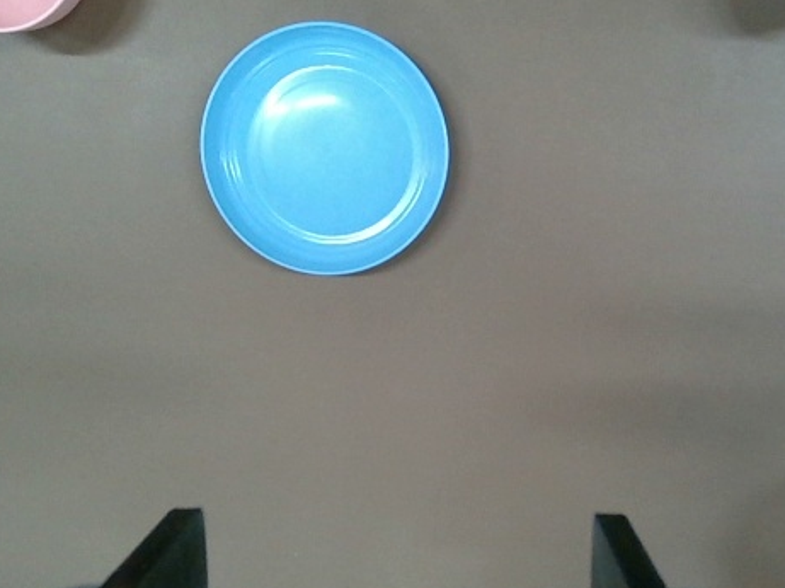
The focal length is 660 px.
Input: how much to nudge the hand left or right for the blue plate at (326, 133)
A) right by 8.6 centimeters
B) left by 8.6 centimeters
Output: B)
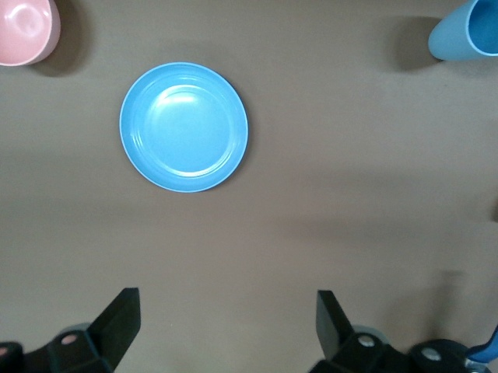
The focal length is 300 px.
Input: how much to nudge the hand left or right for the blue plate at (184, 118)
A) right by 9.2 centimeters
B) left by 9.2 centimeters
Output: B)
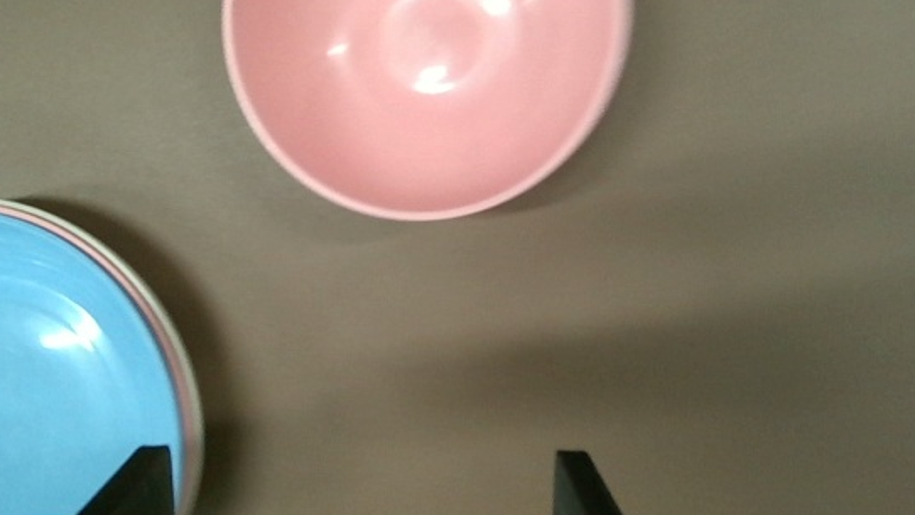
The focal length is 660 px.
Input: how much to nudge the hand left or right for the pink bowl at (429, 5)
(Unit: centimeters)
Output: Right by 1.8 centimeters
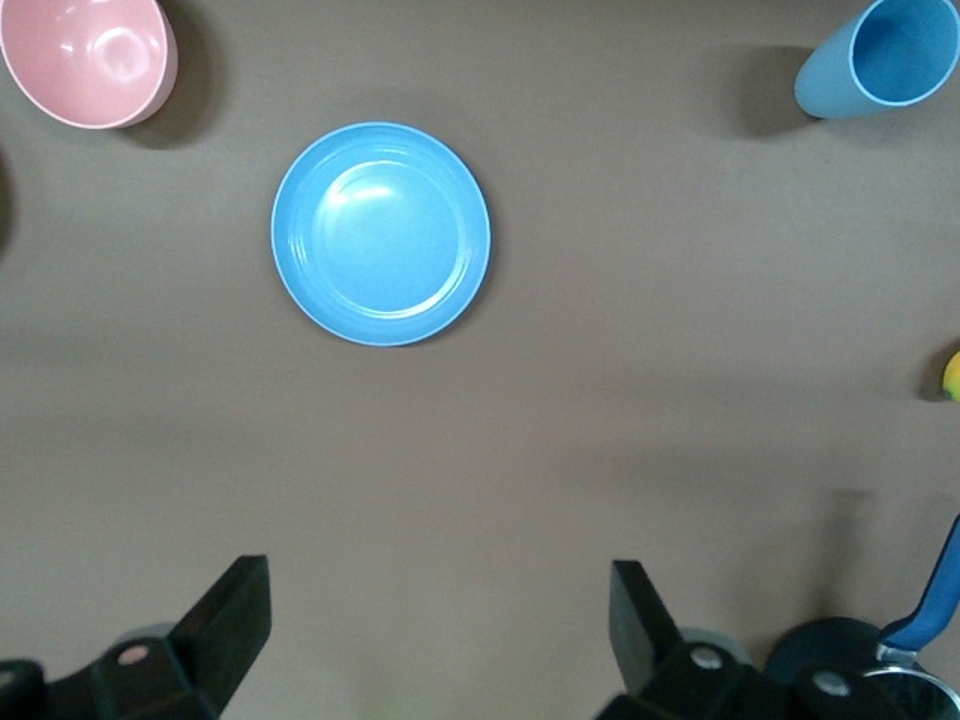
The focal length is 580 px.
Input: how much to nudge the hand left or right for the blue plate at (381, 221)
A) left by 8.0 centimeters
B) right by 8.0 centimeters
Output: A)
